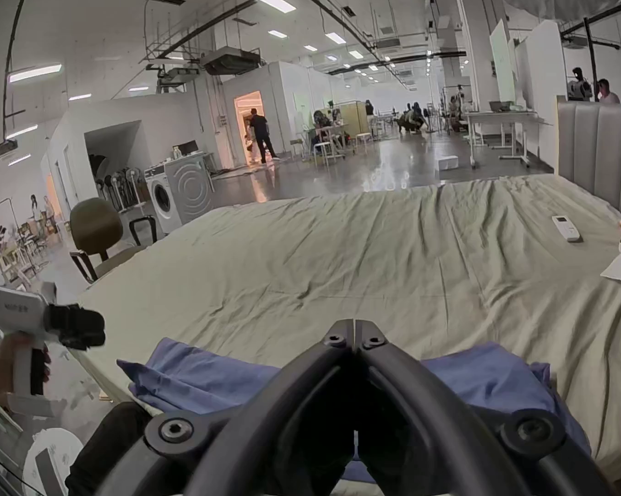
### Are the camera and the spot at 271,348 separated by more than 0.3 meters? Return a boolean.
true

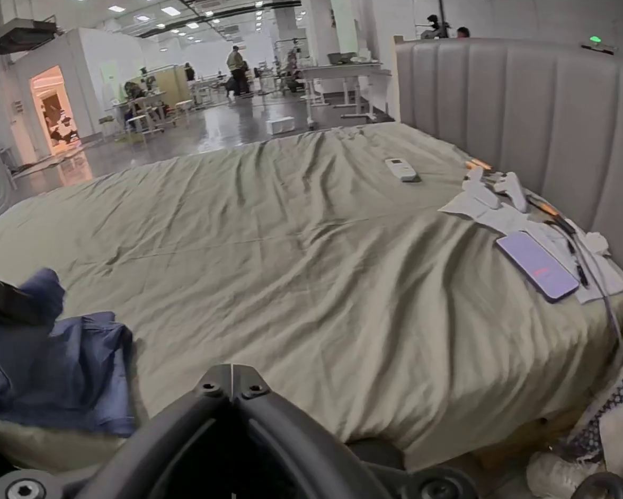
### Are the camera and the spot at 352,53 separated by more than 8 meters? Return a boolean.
false

